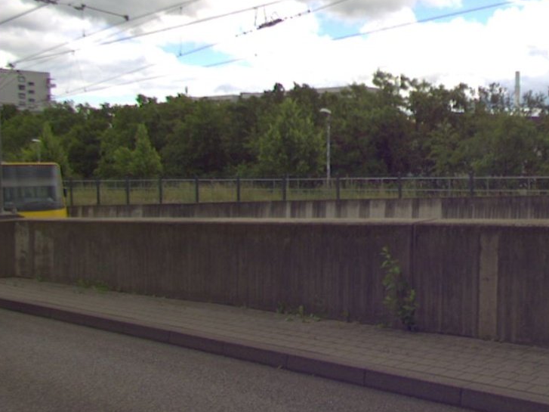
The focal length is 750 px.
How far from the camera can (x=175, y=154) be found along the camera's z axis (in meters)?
78.3

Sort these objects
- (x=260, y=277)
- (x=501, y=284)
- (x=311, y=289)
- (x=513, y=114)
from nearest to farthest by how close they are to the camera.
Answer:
1. (x=501, y=284)
2. (x=311, y=289)
3. (x=260, y=277)
4. (x=513, y=114)

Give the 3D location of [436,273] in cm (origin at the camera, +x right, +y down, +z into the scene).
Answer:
(153, 62, 701)

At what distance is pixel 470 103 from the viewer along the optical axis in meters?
67.4

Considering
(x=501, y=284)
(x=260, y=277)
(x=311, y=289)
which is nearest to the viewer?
(x=501, y=284)

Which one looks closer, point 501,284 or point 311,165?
point 501,284

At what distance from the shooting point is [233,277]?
955cm

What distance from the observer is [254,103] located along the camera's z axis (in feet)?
256

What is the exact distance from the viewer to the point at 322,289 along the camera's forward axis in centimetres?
830

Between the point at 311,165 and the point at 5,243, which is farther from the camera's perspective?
the point at 311,165

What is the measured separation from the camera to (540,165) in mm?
50614

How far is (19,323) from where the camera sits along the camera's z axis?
10.7 meters

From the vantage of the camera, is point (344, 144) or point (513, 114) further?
point (344, 144)

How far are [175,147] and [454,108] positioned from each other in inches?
1205

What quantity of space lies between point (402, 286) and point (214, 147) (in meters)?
71.0

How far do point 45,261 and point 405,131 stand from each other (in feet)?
180

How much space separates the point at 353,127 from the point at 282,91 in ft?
66.2

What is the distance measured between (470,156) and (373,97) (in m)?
14.1

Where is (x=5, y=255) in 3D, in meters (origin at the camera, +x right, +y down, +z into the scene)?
(-3.05, 0.55, 9.60)

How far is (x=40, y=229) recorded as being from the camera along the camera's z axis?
13.9 m

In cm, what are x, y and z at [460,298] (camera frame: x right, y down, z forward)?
(172, 85, 685)

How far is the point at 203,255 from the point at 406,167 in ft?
209

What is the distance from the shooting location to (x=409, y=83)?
6483 centimetres
